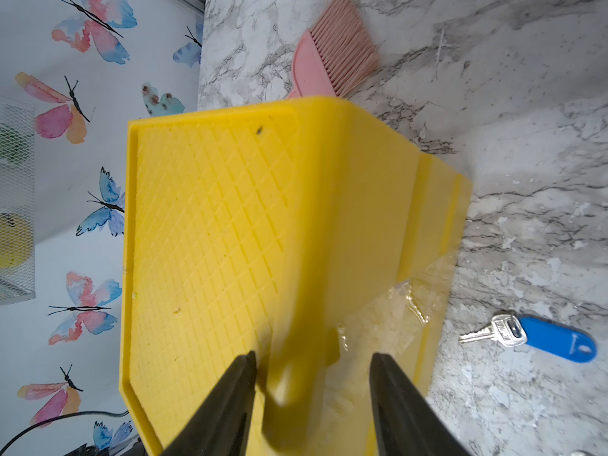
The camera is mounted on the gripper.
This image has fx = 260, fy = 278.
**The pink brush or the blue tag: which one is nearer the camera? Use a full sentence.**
For the pink brush versus the blue tag, closer to the camera is the blue tag.

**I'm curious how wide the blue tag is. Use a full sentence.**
A gripper closing on the blue tag needs an opening of about 2.1 cm.

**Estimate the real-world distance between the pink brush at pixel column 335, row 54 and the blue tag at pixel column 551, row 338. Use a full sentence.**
Going straight from the pink brush at pixel column 335, row 54 to the blue tag at pixel column 551, row 338 covers 34.9 cm.

